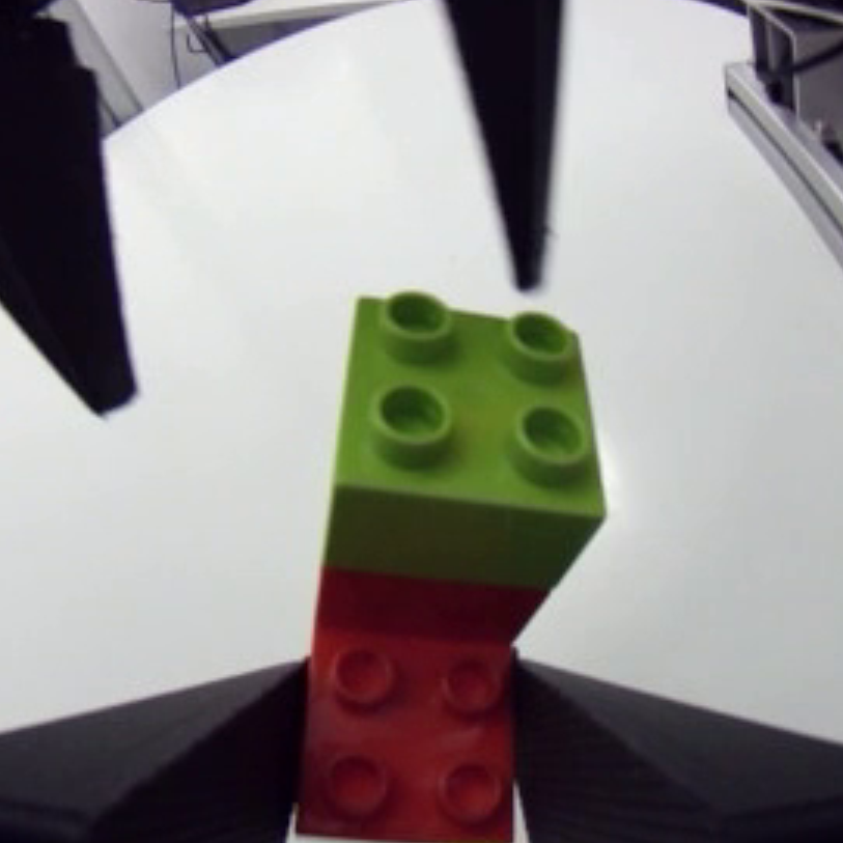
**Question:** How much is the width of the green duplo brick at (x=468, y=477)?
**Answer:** 2.9 cm

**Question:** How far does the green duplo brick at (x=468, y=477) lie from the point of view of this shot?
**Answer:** 7.6 cm

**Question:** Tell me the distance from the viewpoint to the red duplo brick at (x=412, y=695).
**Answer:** 10.0 cm

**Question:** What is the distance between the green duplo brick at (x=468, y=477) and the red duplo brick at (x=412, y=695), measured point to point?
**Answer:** 3.9 cm

